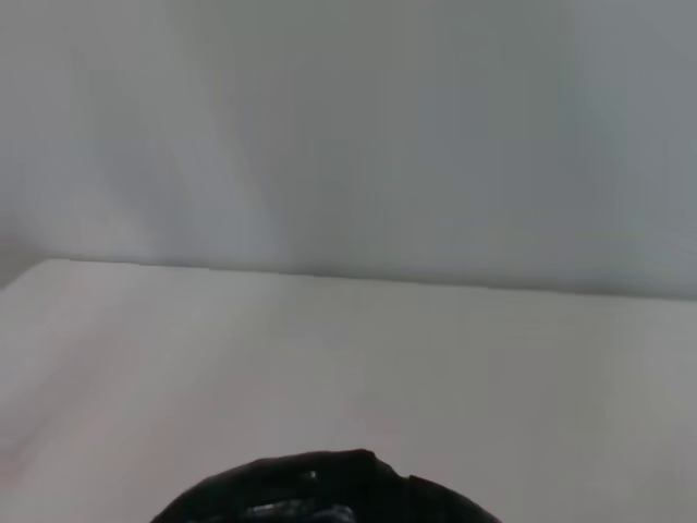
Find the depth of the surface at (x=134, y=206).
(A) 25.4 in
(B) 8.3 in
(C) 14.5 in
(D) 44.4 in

A

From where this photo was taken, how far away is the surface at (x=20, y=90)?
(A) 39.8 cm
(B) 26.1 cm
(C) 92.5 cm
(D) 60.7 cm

D

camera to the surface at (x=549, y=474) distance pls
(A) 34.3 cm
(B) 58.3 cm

A

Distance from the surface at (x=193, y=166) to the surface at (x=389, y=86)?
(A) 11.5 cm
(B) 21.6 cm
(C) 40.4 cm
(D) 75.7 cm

B

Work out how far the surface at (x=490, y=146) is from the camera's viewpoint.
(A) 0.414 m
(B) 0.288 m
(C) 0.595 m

A

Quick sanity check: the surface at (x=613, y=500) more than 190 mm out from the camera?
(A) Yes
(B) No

A

